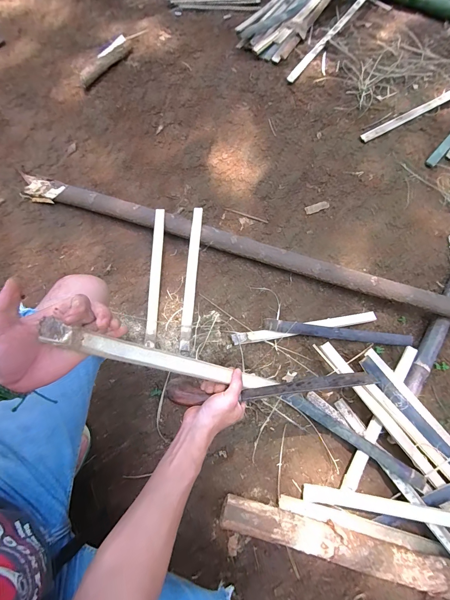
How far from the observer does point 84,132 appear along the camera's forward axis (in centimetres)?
107.8

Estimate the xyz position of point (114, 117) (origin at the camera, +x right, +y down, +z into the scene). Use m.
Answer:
(-0.427, -0.703, 1.118)

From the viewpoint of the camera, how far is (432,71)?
4.013 ft

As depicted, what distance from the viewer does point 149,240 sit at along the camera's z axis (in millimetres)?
915

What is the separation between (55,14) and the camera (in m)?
1.371

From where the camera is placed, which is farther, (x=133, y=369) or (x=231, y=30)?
(x=231, y=30)

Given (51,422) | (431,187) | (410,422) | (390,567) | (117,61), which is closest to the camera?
(51,422)

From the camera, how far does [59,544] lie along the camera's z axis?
411 mm

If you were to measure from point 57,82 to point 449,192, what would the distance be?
157.3 centimetres

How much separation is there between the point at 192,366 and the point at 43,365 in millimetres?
199

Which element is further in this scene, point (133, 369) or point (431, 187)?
point (431, 187)

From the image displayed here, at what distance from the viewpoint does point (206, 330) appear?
79.6 cm

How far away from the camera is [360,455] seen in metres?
0.697

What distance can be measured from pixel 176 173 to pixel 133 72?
1.741 feet

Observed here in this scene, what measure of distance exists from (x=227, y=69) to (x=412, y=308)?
3.829 feet

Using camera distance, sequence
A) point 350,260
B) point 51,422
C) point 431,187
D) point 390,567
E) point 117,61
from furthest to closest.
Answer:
point 117,61
point 431,187
point 350,260
point 390,567
point 51,422

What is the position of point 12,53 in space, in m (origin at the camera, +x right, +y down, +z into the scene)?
(-0.918, -1.062, 1.249)

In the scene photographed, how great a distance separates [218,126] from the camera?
1091 millimetres

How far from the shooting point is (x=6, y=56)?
48.29 inches

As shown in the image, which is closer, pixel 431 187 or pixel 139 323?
pixel 139 323

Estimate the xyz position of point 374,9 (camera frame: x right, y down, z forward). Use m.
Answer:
(0.717, -1.398, 1.392)

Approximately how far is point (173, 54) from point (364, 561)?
173.3 cm

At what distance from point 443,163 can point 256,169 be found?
702mm
